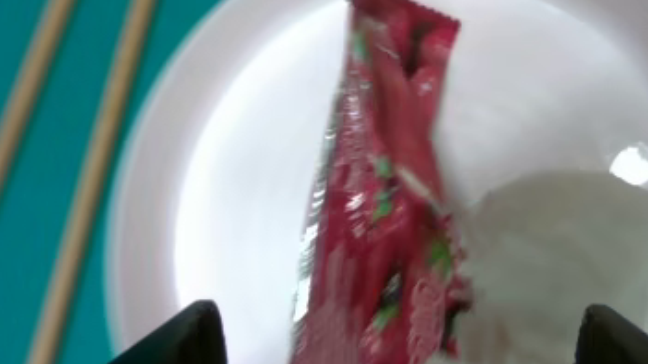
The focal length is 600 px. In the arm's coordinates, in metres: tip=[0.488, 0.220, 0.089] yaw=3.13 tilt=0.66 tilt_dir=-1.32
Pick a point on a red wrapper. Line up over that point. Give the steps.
Red wrapper: at (379, 287)
Where the gripper would land: (443, 302)
Gap right in the image ≈ -0.015 m
Gap up in the image ≈ 0.004 m
Image right, in the arm's axes = (cos(yaw), sin(yaw)) = (cos(3.13), sin(3.13)) = (-1.000, 0.012)
Image up, in the arm's axes = (-sin(yaw), cos(yaw)) = (-0.012, -1.000)
Move = gap right × image right + gap up × image up = -0.015 × (-1.000, 0.012) + 0.004 × (-0.012, -1.000) = (0.015, -0.004) m
Goal = tip + move = (0.488, 0.220) + (0.015, -0.004) = (0.503, 0.216) m
Distance to move = √(0.015² + (-0.004)²) = 0.016 m
Already lined up (within 0.02 m)? 0.016 < 0.02, so yes
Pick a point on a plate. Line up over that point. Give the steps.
Plate: at (593, 87)
Where the gripper would land: (443, 302)
Gap right in the image ≈ 0.041 m
Gap up in the image ≈ 0.058 m
Image right, in the arm's axes = (cos(yaw), sin(yaw)) = (cos(3.13), sin(3.13)) = (-1.000, 0.012)
Image up, in the arm's axes = (-sin(yaw), cos(yaw)) = (-0.012, -1.000)
Move = gap right × image right + gap up × image up = 0.041 × (-1.000, 0.012) + 0.058 × (-0.012, -1.000) = (-0.042, -0.058) m
Goal = tip + move = (0.488, 0.220) + (-0.042, -0.058) = (0.446, 0.162) m
Distance to move = √((-0.042)² + (-0.058)²) = 0.072 m
Already lined up (within 0.02 m)? 0.072 ≥ 0.02, so no
